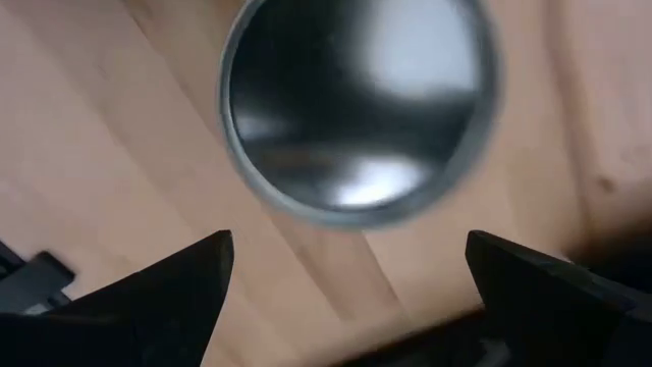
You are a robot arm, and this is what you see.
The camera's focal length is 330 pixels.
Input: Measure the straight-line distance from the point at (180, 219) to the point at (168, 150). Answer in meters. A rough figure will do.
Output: approximately 0.04 m
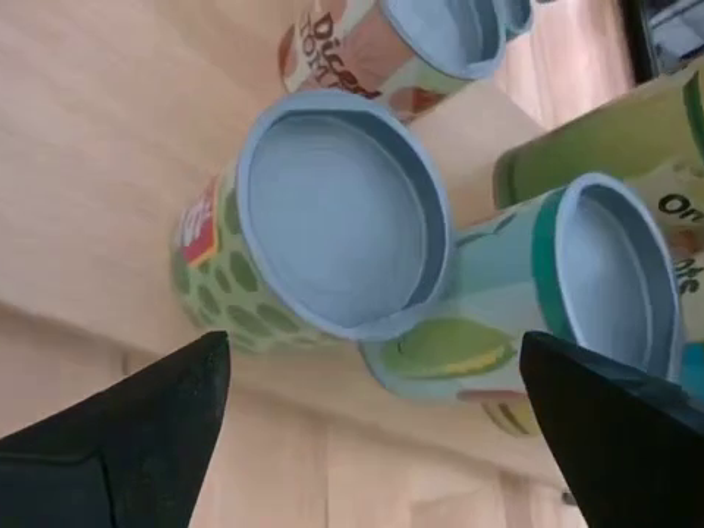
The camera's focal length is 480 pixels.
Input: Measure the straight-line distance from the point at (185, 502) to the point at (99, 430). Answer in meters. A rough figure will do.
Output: approximately 0.03 m
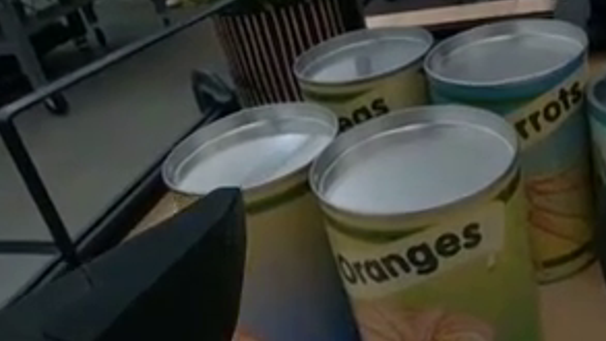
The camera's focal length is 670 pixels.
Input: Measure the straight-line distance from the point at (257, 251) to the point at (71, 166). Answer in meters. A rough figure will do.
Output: approximately 2.77 m
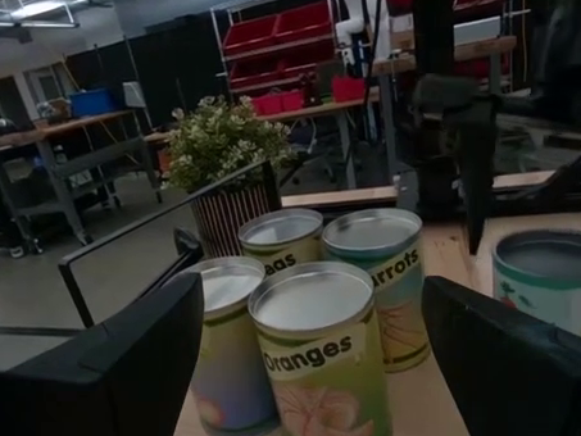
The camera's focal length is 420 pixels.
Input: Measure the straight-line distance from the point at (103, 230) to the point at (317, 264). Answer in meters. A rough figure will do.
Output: approximately 3.64 m
